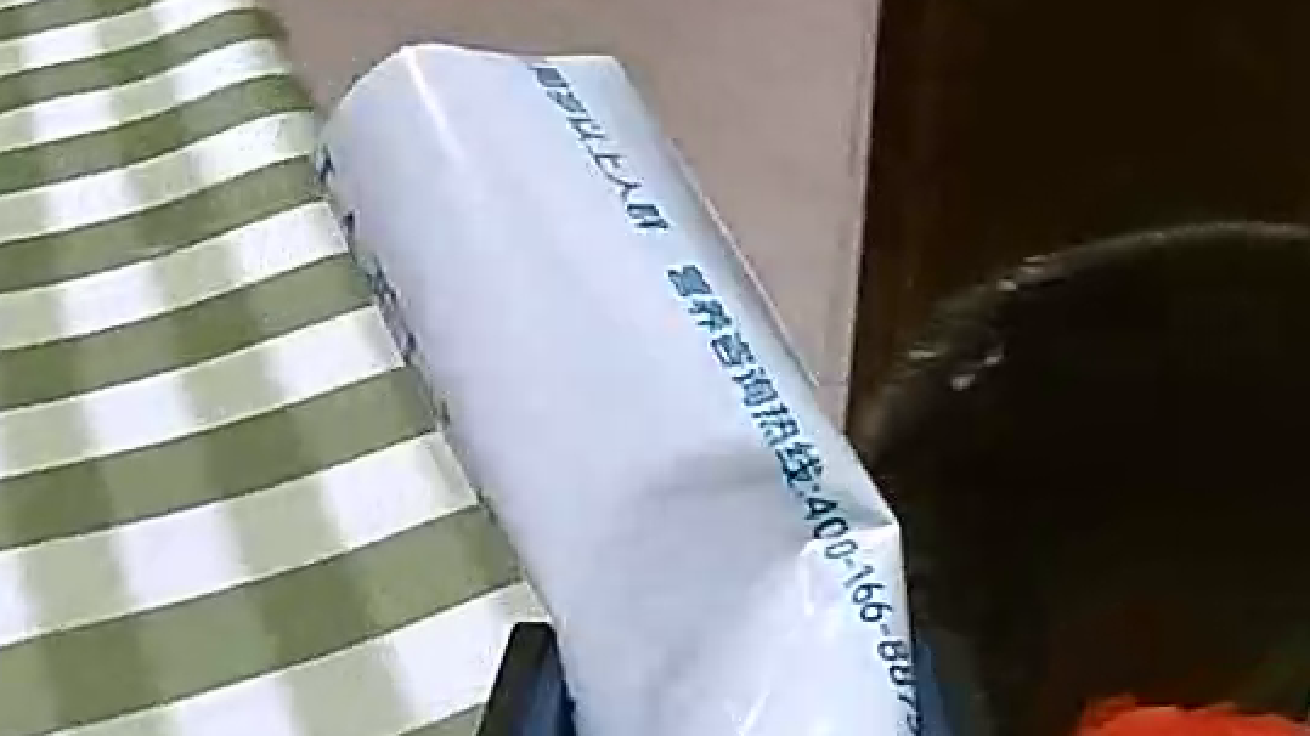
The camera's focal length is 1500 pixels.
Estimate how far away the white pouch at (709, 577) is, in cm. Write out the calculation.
Actual size ≈ 2.8 cm
Edges: (560, 639), (884, 505)
Size in pixels = √((884 − 560)² + (639 − 505)²) = 351 px
Depth = focal length × actual size ÷ size in pixels = 1500 × 2.8 ÷ 351 = 12.0 cm
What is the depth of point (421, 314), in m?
0.13
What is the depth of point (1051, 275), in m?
0.32
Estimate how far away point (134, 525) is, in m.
0.19
